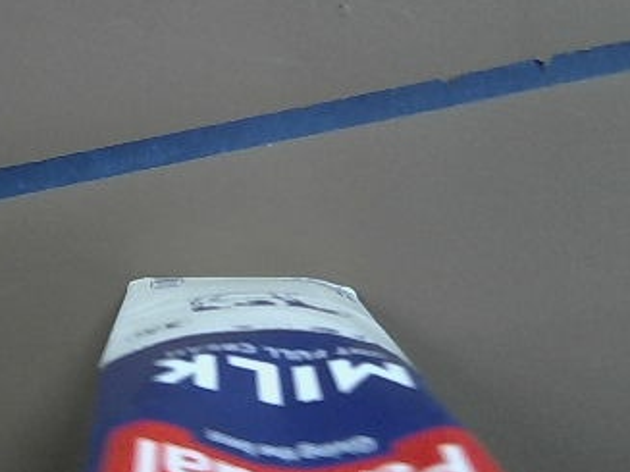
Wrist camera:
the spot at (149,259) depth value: 28.8 cm
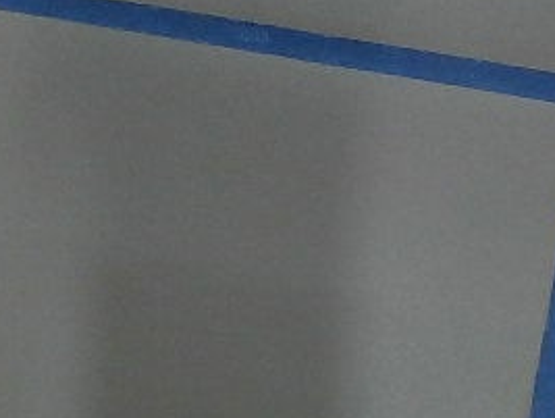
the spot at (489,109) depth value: 31.8 cm
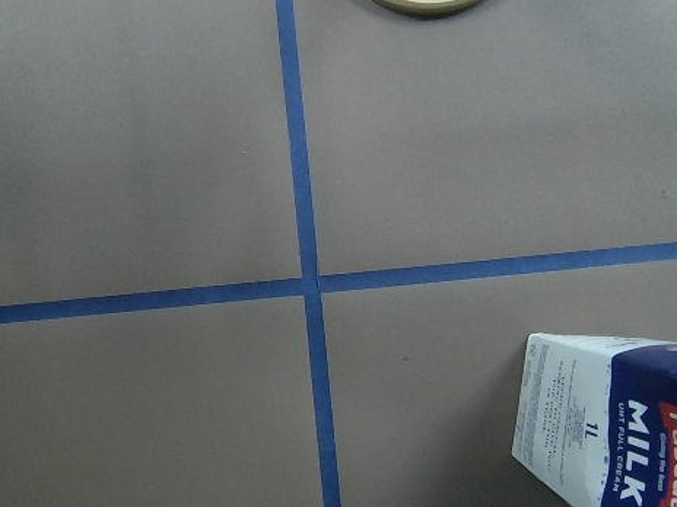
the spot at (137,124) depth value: 38.1 cm
